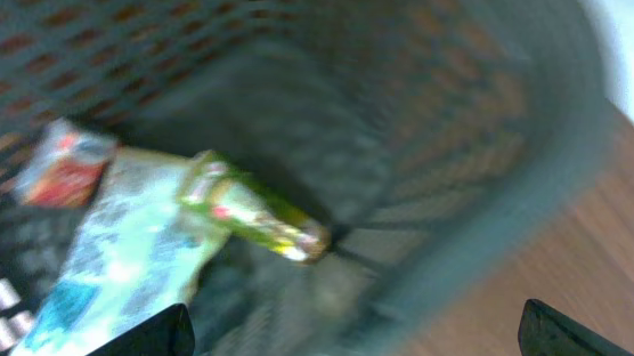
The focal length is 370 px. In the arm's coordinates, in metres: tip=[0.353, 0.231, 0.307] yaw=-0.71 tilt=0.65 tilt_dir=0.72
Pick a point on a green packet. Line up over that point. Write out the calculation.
Green packet: pixel (222, 193)
Going straight down, the gripper lands at: (327, 278)
Gap right in the image ≈ -0.093 m
Gap up in the image ≈ 0.073 m
Image right, in the arm's axes = (cos(yaw), sin(yaw)) = (cos(-0.71), sin(-0.71)) = (0.758, -0.652)
Image up, in the arm's axes = (-sin(yaw), cos(yaw)) = (0.652, 0.758)
Move = gap right * image right + gap up * image up = -0.093 * (0.758, -0.652) + 0.073 * (0.652, 0.758) = (-0.023, 0.116) m
Target = tip + move = (0.353, 0.231) + (-0.023, 0.116) = (0.330, 0.347) m
Distance to move = sqrt((-0.023)^2 + 0.116^2) = 0.118 m
Lined up before moving (within 0.02 m)? 0.118 >= 0.02, so no
